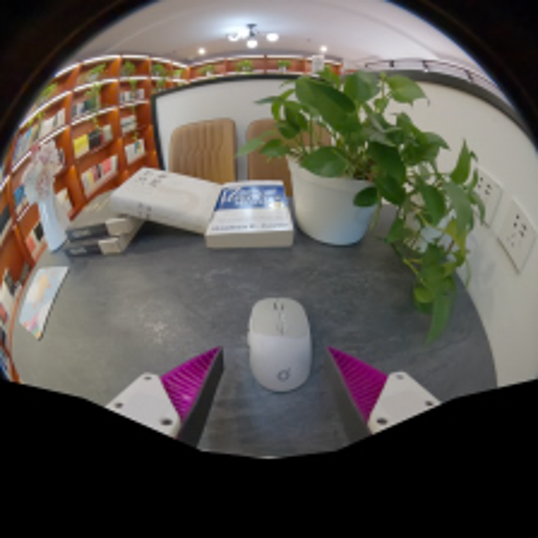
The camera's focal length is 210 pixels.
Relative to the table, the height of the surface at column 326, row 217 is 2.2 inches.
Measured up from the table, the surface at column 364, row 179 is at 5.1 inches.
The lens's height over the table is 8.6 inches.
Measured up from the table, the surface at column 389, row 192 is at 5.2 inches.
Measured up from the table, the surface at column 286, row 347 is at 1.4 inches.
